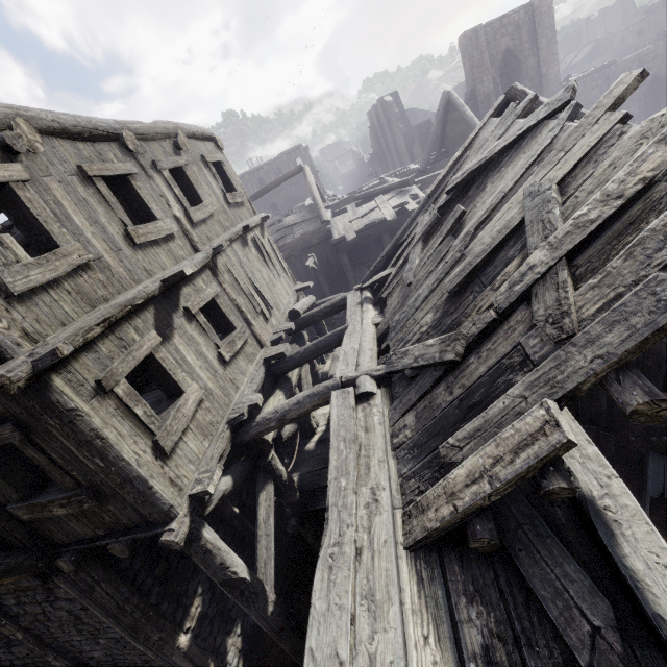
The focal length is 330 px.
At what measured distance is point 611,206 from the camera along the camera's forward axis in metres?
2.89

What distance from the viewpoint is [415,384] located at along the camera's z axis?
4.48 m

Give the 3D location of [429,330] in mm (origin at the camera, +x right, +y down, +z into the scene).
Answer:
(1431, -39, 4949)

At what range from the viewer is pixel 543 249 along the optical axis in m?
3.35

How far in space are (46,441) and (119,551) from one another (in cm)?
207

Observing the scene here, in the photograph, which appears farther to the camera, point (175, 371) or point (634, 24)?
point (634, 24)

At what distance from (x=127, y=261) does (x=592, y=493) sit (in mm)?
6851

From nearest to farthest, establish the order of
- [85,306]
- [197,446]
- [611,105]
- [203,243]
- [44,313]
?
[611,105] → [44,313] → [85,306] → [197,446] → [203,243]

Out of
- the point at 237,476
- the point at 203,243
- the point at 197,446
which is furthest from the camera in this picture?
the point at 203,243

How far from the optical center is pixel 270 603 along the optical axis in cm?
560

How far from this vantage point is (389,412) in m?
4.84

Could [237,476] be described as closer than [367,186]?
Yes

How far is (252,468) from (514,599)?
5239 millimetres

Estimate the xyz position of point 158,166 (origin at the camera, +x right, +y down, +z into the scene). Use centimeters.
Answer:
(-381, -365, 728)

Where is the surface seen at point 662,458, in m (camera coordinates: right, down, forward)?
(7.14, 2.70, 7.24)

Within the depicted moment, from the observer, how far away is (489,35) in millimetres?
23375

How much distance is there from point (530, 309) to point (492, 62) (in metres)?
29.9

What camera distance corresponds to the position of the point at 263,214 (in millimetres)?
11805

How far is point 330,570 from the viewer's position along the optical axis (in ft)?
10.6

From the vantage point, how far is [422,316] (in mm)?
5426

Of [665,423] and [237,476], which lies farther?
[665,423]

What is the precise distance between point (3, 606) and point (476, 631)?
8174 mm

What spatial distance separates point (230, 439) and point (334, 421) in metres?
2.38
